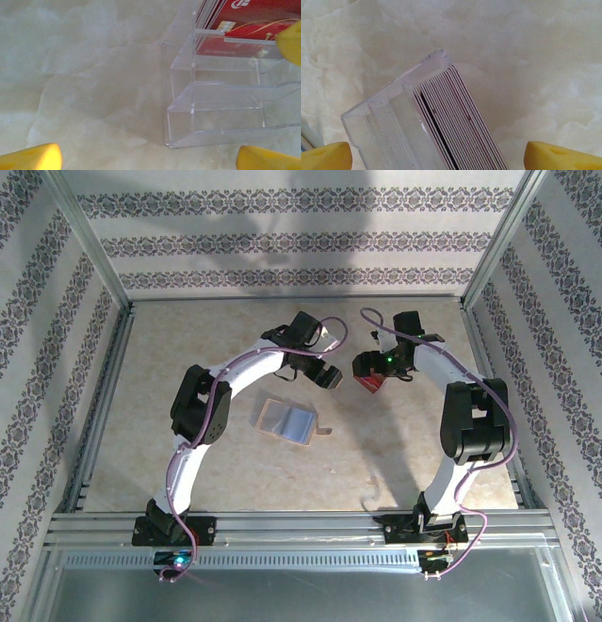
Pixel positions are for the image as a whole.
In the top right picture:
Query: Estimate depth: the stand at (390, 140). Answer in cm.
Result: roughly 19.1 cm
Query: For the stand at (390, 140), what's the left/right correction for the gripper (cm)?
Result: 4.4 cm left
